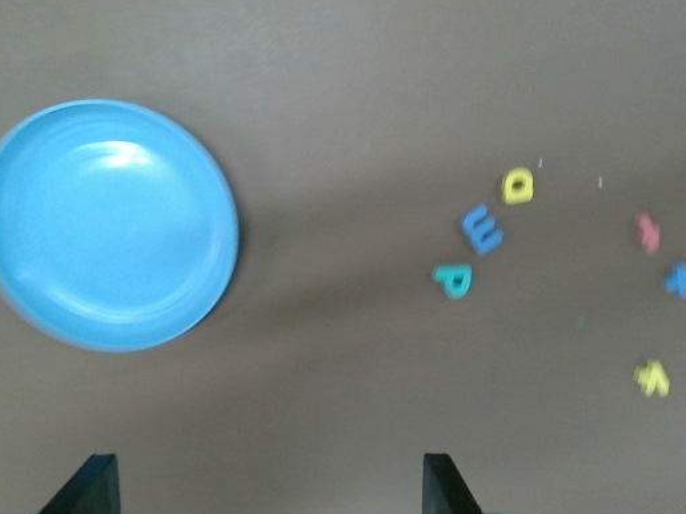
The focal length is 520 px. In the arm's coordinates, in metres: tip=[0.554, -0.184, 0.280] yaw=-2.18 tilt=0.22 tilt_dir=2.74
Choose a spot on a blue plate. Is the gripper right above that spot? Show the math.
Blue plate: at (108, 225)
Going straight down, the gripper lands at: (276, 244)
Offset right in the picture ≈ -0.134 m
Offset up in the picture ≈ 0.022 m
Picture right, in the arm's axes = (cos(yaw), sin(yaw)) = (cos(-2.18), sin(-2.18)) = (-0.572, -0.820)
Picture up, in the arm's axes = (-sin(yaw), cos(yaw)) = (0.820, -0.572)
Move = offset right × picture right + offset up × picture up = -0.134 × (-0.572, -0.820) + 0.022 × (0.820, -0.572) = (0.095, 0.097) m
Goal = tip + move = (0.554, -0.184) + (0.095, 0.097) = (0.649, -0.087) m
Distance to move = √(0.095² + 0.097²) = 0.136 m
Lined up (within 0.02 m)? 0.136 ≥ 0.02, so no
